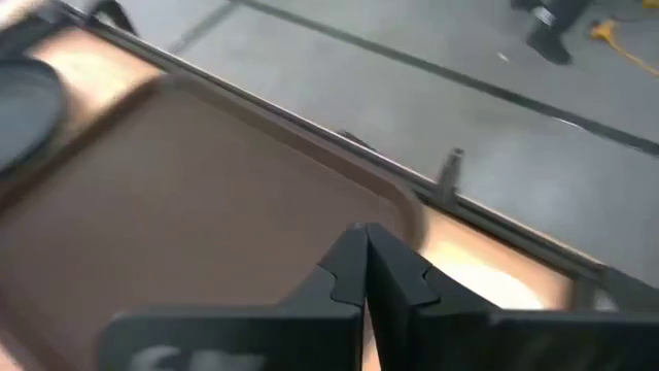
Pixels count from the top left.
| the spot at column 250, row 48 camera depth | 191 cm. |
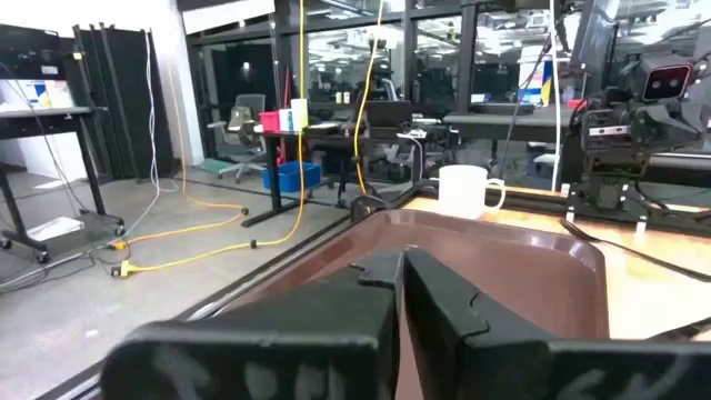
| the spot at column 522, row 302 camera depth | 42 cm. |
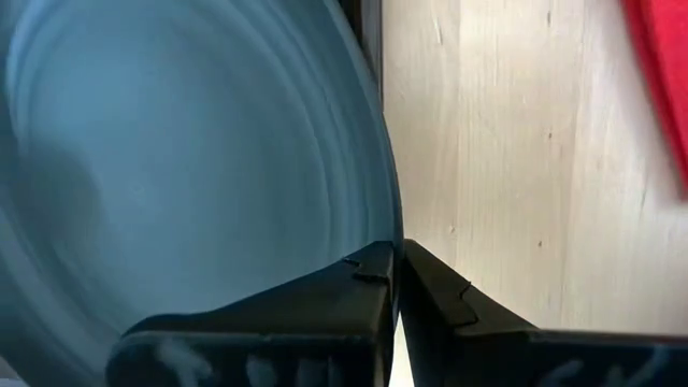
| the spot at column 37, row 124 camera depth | 17 cm. |
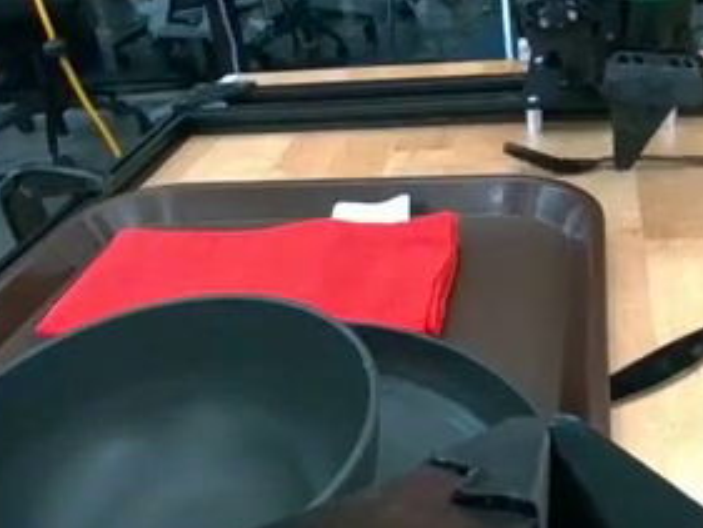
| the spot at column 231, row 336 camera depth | 33 cm. |
